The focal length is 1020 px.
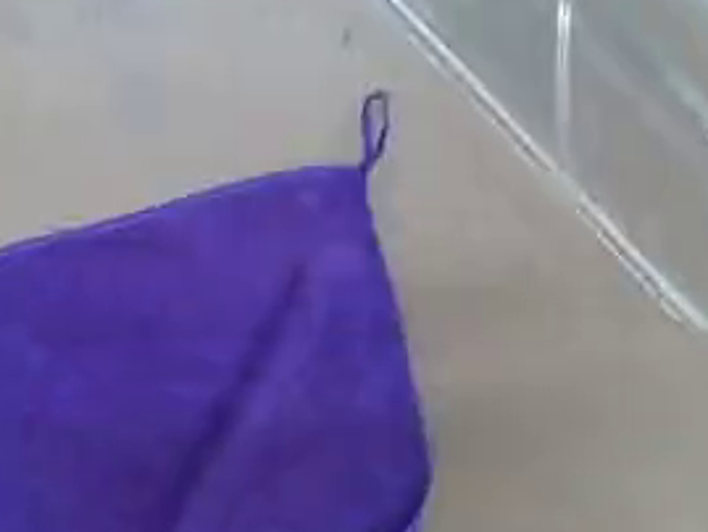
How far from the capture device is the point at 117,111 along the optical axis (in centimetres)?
55.5

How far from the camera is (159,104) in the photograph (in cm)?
55.7

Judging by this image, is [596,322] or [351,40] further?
[596,322]

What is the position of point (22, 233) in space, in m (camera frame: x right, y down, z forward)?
(-0.187, -0.019, 0.557)

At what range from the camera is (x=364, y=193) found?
57.9cm

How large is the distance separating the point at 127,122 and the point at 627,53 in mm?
277

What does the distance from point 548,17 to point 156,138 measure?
224 millimetres

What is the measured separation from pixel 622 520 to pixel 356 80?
30.3cm

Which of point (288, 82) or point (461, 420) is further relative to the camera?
point (461, 420)

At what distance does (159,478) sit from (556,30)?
337 mm

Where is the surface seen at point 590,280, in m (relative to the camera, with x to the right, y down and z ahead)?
(0.132, 0.009, 0.603)

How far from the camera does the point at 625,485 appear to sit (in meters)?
0.62

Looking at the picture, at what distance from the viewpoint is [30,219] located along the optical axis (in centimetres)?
55.6

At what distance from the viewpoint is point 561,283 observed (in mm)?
601

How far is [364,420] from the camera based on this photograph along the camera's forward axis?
59.6cm

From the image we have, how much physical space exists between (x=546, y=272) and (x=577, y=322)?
3.5 cm

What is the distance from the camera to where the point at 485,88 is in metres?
0.58

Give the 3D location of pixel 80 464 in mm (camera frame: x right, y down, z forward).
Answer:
(-161, 117, 578)

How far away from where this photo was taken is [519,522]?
2.030 ft

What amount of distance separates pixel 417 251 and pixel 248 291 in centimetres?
9.8
